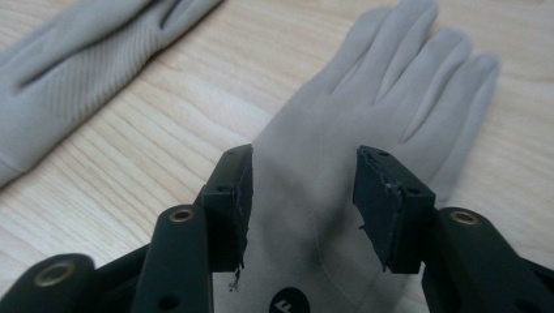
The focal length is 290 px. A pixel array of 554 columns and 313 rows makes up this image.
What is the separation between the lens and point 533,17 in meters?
0.171

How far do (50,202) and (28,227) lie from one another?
0.013 metres

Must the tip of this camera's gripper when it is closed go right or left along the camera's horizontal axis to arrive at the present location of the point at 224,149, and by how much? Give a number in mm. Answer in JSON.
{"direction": "left", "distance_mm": 35}

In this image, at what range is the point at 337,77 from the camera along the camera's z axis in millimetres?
156

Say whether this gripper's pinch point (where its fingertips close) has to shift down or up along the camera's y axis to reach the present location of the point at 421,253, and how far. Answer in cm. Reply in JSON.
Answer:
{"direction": "down", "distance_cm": 1.9}

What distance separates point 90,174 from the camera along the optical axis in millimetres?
142

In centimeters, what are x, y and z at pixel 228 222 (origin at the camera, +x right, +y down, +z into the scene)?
(-1.2, 1.7, 7.2)

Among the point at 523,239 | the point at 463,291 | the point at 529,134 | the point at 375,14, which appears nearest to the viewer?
the point at 463,291

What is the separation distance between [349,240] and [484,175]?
0.247 ft

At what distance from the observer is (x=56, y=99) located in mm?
161

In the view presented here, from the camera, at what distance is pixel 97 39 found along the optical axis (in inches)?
6.41

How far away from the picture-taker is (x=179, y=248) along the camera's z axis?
2.24 inches

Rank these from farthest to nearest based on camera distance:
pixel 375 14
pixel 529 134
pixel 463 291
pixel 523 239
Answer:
pixel 375 14 > pixel 529 134 > pixel 523 239 > pixel 463 291

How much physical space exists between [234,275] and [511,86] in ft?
0.550

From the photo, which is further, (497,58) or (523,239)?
(497,58)

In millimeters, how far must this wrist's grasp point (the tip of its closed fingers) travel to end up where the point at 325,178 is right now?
12

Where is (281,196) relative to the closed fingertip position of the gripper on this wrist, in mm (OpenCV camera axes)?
(-7, 10, 2)

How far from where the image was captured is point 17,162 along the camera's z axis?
147 mm

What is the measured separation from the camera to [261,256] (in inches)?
3.91

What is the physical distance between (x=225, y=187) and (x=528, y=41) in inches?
7.74

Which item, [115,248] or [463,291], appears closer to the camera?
[463,291]

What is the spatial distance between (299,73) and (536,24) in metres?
0.145

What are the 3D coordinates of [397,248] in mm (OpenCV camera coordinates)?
(31, 24, 73)

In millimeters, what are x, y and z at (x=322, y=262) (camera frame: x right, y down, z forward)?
(18, 42, 111)

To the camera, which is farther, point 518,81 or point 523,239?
point 518,81

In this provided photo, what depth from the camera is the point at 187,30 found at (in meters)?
0.184

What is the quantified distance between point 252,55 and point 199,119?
0.172 feet
